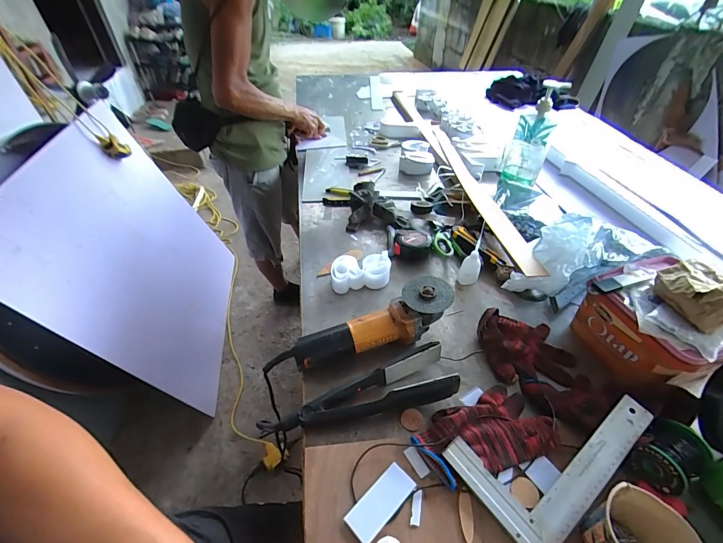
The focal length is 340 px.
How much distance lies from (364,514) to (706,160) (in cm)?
212.3

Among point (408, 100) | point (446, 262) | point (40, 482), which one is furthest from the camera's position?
point (408, 100)

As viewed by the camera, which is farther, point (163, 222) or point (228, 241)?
point (228, 241)

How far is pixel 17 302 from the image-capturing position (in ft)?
2.510

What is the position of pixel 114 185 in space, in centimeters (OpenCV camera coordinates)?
(-84.0, -29.2, 117.1)

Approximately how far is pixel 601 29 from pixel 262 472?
9.752ft

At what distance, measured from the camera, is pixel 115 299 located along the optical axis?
1024 mm

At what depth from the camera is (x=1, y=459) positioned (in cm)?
27.9

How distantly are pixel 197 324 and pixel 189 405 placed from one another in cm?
31.5

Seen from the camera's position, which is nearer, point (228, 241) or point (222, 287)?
point (222, 287)

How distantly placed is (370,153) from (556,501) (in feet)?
3.354

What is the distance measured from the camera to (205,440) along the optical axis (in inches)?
46.70

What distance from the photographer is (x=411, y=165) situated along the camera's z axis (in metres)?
1.070

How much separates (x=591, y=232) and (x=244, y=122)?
858 millimetres

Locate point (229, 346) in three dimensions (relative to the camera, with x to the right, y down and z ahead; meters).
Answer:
(-0.562, 0.318, 1.459)

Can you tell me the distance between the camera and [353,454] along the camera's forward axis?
1.537 feet

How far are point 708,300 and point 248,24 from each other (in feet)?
3.272

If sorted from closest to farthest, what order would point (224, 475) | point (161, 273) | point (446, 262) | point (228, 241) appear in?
point (446, 262)
point (224, 475)
point (161, 273)
point (228, 241)

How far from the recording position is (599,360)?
0.590 metres

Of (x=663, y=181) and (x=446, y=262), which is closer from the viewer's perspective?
(x=446, y=262)

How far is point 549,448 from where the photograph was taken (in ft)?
1.545

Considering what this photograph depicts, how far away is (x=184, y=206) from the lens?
60.05 inches

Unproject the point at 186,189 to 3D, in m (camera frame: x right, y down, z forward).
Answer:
(-1.101, -0.517, 2.164)
